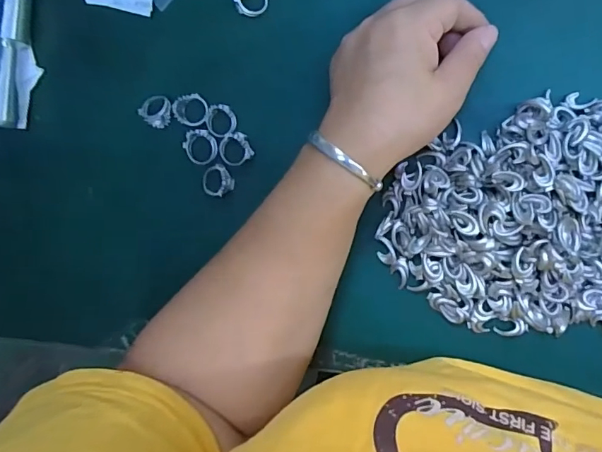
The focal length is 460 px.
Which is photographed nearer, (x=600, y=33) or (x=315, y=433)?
(x=315, y=433)

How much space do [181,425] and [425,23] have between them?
9.13 inches

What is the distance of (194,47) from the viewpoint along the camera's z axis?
12.78 inches

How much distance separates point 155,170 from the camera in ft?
1.14

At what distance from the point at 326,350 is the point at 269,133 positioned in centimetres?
15.2

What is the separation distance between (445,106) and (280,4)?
0.465 feet

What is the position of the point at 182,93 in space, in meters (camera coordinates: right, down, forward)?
(-0.081, -0.094, 0.331)

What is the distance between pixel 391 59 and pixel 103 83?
9.00 inches

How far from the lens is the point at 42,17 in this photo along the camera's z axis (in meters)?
0.35

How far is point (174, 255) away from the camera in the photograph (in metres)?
0.37

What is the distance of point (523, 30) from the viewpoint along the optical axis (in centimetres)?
27.6

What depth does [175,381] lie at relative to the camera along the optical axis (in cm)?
26.5

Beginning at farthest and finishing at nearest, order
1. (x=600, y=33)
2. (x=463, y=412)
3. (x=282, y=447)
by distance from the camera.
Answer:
(x=600, y=33), (x=463, y=412), (x=282, y=447)

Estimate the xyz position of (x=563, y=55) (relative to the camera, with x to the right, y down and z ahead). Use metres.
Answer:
(0.169, -0.110, 0.269)

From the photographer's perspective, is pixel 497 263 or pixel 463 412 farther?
pixel 497 263

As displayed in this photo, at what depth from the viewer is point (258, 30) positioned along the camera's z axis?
1.018 feet

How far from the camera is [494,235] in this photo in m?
0.26

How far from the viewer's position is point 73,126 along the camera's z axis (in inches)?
14.30

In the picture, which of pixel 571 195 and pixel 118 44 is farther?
pixel 118 44

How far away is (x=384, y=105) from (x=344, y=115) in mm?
24

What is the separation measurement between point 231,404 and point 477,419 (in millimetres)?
130

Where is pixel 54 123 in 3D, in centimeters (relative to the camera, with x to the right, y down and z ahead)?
(-18.0, -7.8, 36.6)

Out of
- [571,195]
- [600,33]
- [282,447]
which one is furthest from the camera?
[600,33]
